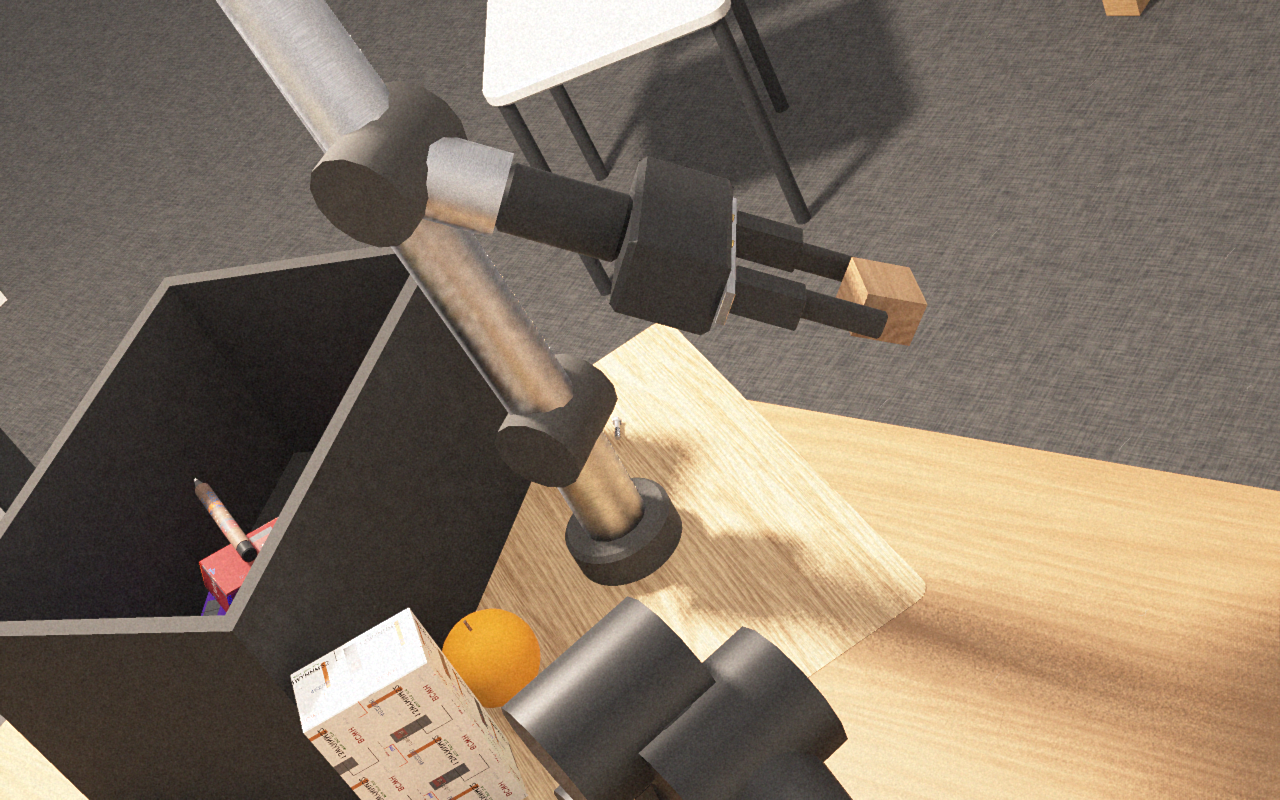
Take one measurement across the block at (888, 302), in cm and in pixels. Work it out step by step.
Physical size: about 5.7 cm
Edge pixels: (837, 293), (924, 309)
Size in the image = sqrt((924 - 837)^2 + (309 - 293)^2) = 88 px
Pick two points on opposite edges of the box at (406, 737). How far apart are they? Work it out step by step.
Physical size: about 10.4 cm
Edge pixels: (346, 782), (469, 690)
Size in the image = sqrt((469 - 346)^2 + (782 - 690)^2) = 154 px
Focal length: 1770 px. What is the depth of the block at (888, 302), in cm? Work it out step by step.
Distance = focal length * physical size / size in the image = 1770 * 5.7 / 88 = 114.6 cm
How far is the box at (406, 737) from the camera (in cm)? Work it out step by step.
Distance = focal length * physical size / size in the image = 1770 * 10.4 / 154 = 119.5 cm
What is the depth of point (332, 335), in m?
1.542
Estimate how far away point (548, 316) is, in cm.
323.6
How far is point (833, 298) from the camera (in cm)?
106.1
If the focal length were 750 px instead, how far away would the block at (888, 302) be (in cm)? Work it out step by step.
Distance = focal length * physical size / size in the image = 750 * 5.7 / 88 = 48.6 cm
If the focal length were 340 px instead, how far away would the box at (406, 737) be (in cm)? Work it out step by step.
Distance = focal length * physical size / size in the image = 340 * 10.4 / 154 = 23.0 cm
